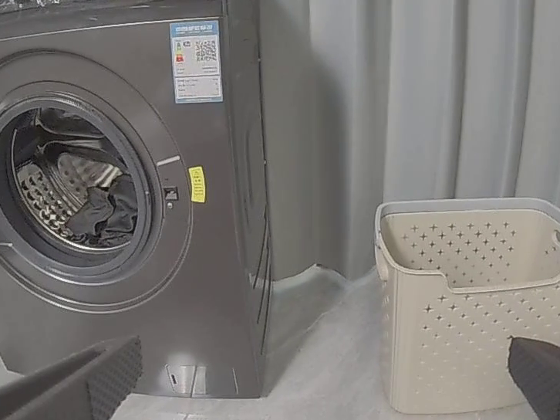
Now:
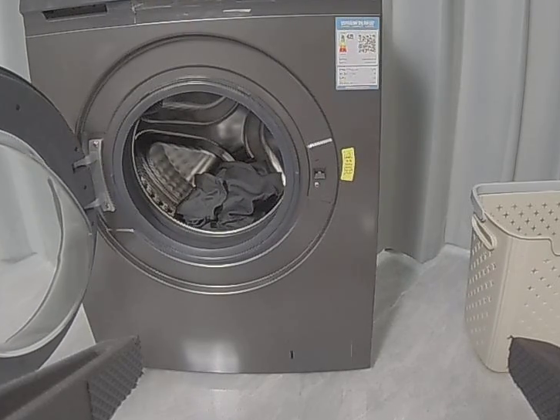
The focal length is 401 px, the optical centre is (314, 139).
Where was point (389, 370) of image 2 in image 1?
[283, 401]
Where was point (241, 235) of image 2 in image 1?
[116, 253]
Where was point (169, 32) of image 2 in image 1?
[17, 48]
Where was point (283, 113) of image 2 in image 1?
[128, 129]
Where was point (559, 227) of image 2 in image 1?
[489, 250]
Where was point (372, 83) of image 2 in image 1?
[215, 95]
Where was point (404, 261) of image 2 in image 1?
[333, 278]
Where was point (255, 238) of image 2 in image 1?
[122, 257]
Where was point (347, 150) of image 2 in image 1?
[195, 169]
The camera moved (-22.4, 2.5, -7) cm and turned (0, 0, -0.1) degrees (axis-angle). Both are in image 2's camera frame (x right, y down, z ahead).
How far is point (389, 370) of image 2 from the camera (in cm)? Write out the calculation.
In image 1: (283, 401)
Lens distortion: too large to triangulate
Estimated depth: about 78.4 cm
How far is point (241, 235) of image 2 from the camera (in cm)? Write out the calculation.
In image 1: (116, 253)
Lens distortion: too large to triangulate
Estimated depth: about 73.4 cm
